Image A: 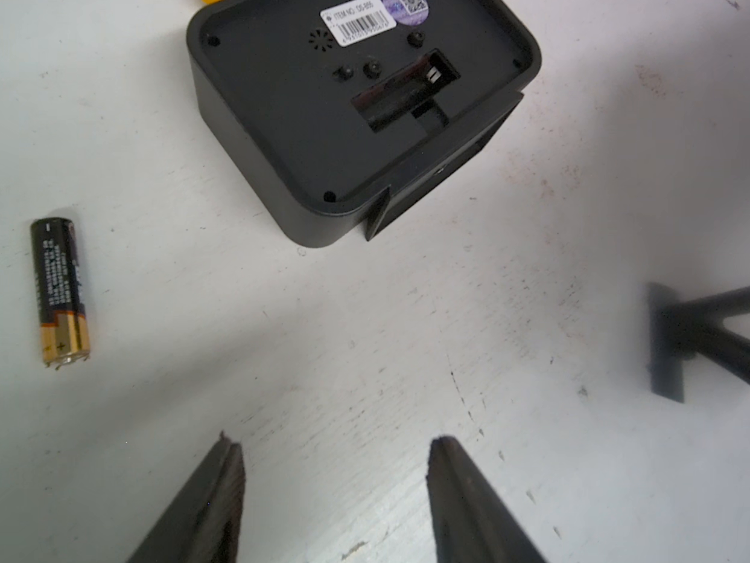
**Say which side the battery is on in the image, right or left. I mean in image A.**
left

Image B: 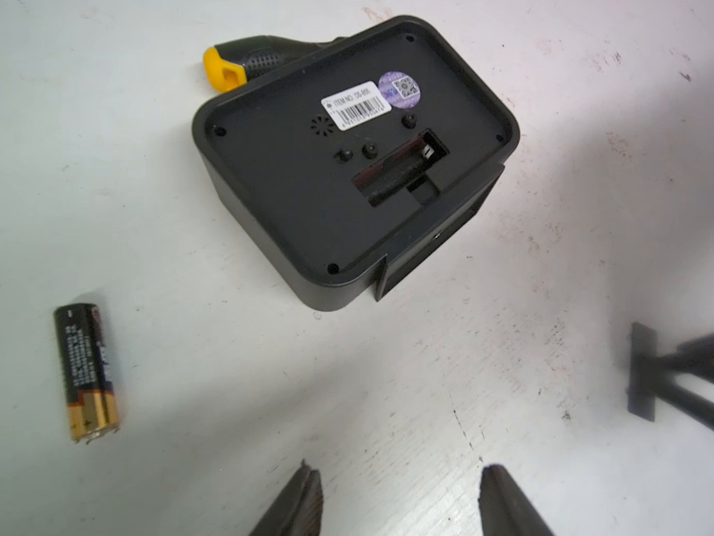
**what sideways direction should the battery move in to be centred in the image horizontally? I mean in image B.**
right

